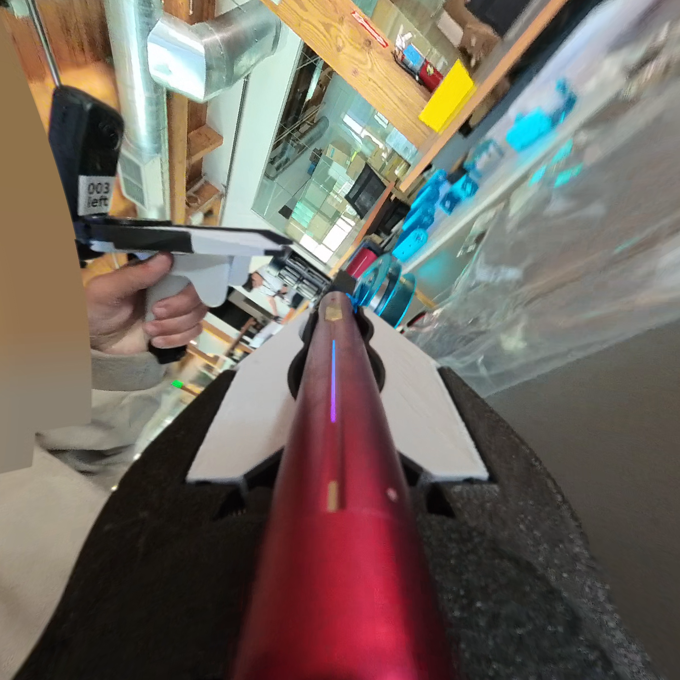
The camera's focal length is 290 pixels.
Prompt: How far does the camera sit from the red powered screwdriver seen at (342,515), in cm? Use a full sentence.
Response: The z-distance from the camera to the red powered screwdriver seen at (342,515) is 4.3 cm.

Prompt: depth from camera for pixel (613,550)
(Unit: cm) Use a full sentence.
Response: From the viewpoint of this photo, pixel (613,550) is 8.9 cm away.

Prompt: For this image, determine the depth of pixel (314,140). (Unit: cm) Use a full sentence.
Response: Pixel (314,140) appears at a camera distance of 459.6 cm.

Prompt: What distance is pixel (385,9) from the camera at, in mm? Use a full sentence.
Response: Pixel (385,9) lies at roughly 2865 mm from the camera.

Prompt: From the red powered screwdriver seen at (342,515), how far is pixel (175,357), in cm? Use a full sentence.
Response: The Euclidean distance from the red powered screwdriver seen at (342,515) to pixel (175,357) measures 28.8 cm.

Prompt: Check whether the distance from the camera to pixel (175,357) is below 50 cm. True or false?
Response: True.

